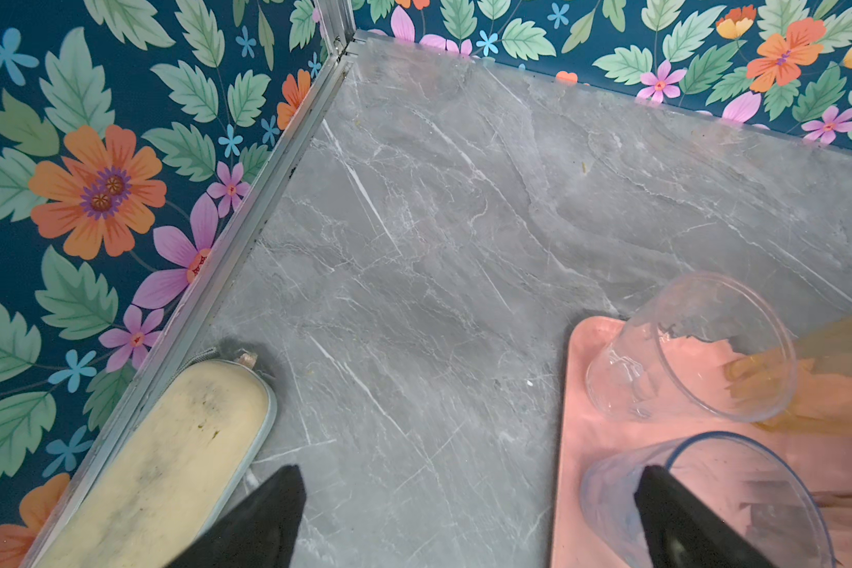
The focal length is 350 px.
What does the arm have to do, in the gripper's frame, to bring its fingertips to the beige oblong dish at pixel (161, 492), in inches? Reply in plain English. The move that takes the tool tip to the beige oblong dish at pixel (161, 492), in its own frame, is 8.1 inches to the left, 4.9 inches down and 3.2 inches forward.
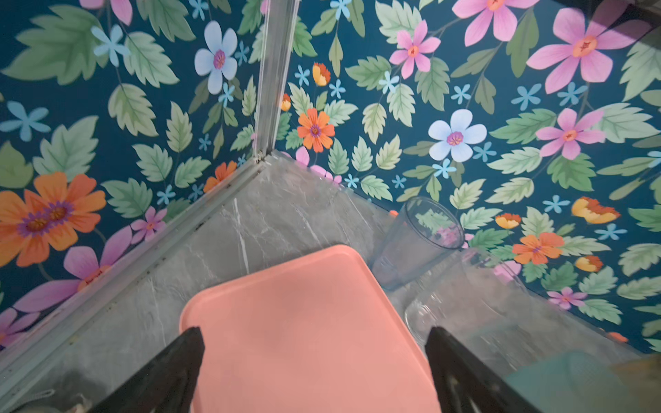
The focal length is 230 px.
What does the arm have to do, in the gripper's frame, to bring its fingertips to the salmon-pink tray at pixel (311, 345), in inches? Reply in plain English. The move that takes the tool tip to the salmon-pink tray, in its own frame, is 0.4 inches to the left, 7.5 inches down and 5.0 inches forward.
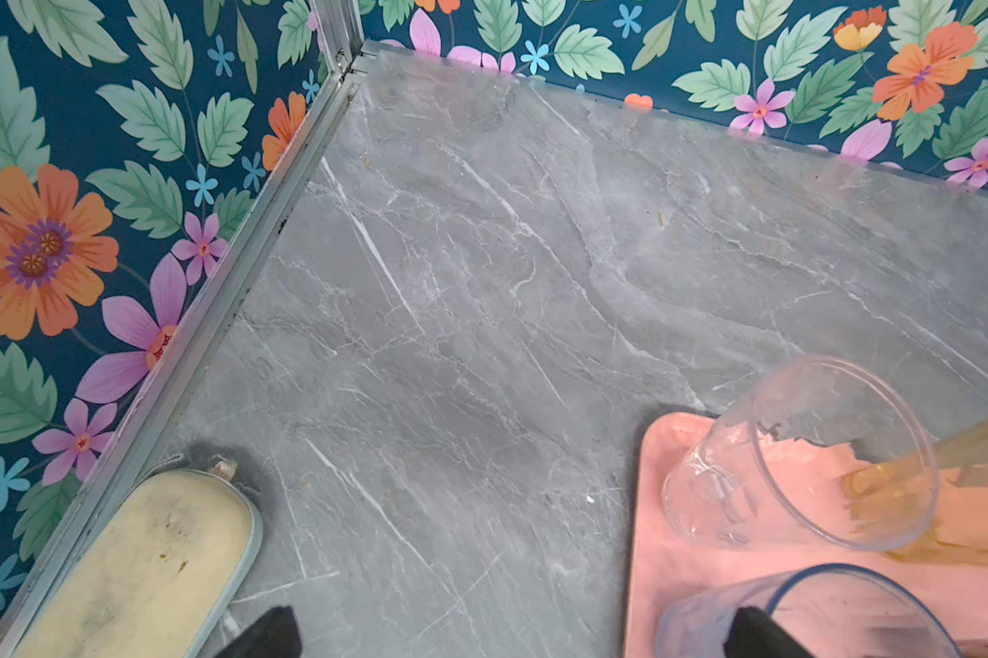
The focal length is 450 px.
What does the arm have to do, in the gripper's frame, to bring its fingertips to the beige oblong dish at pixel (111, 645), in inches? Reply in plain English. The move that takes the tool tip to the beige oblong dish at pixel (111, 645), in its own frame, is 8.1 inches to the left, 4.9 inches down and 3.2 inches forward.
